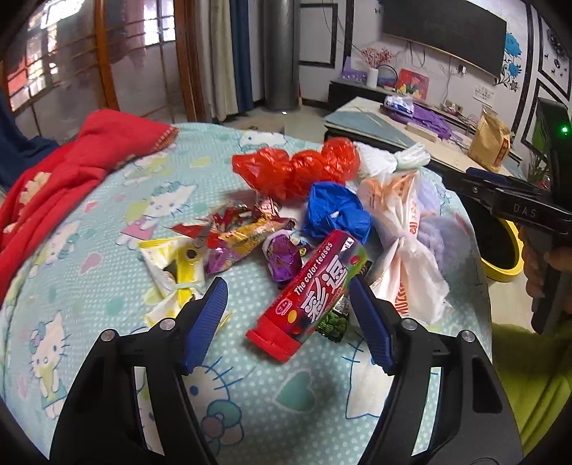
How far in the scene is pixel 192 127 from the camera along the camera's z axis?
0.41m

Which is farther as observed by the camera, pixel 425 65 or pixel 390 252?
pixel 425 65

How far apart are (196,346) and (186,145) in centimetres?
38.6

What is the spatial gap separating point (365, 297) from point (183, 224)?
202mm

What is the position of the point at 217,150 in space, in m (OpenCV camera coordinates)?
(-0.116, -0.131, 0.344)

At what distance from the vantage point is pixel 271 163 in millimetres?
196

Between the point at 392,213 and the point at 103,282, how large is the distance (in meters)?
0.28

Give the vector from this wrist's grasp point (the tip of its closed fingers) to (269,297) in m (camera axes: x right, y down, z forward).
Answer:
(-0.013, 0.019, 0.035)

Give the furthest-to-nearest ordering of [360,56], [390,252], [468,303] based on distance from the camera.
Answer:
[360,56] > [468,303] > [390,252]

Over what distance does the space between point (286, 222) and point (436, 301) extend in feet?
0.40

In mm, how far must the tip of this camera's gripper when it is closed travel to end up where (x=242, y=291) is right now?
54

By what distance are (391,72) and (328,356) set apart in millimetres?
2397

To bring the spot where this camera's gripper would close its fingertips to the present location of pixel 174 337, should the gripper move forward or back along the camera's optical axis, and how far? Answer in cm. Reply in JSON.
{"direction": "back", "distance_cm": 6.5}

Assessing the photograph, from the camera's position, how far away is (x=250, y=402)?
0.11 metres

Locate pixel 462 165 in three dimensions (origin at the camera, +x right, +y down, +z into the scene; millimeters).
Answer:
(729, -259, 665)

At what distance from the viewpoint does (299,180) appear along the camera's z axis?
0.20 metres

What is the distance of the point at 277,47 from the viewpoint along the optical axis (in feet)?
5.44

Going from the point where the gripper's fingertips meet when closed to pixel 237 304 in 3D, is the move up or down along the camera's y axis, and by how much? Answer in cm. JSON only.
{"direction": "down", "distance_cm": 2.5}

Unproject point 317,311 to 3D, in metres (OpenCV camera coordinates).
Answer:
(0.018, 0.047, 0.118)

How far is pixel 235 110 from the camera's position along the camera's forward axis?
6.104 ft

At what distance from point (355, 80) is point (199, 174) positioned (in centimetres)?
217.9

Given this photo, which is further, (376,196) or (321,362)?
(376,196)

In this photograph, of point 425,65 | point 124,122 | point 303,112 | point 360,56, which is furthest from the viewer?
point 303,112

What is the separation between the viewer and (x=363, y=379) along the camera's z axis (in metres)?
0.12

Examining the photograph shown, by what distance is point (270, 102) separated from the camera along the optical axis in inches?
84.70

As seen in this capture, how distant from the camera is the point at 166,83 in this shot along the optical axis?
4.628 feet
